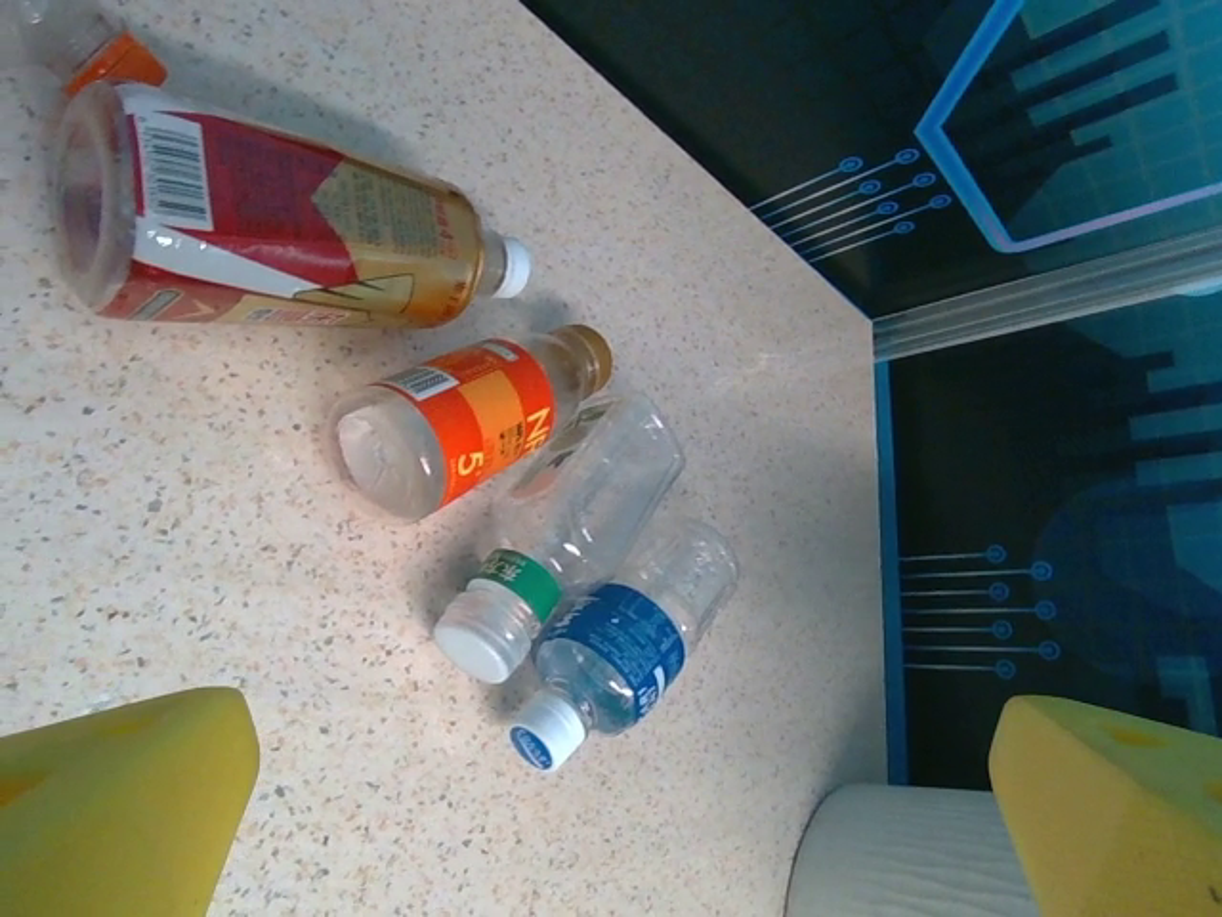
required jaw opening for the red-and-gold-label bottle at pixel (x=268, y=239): 0.066 m
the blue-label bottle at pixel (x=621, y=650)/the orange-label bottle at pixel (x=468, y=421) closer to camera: The orange-label bottle
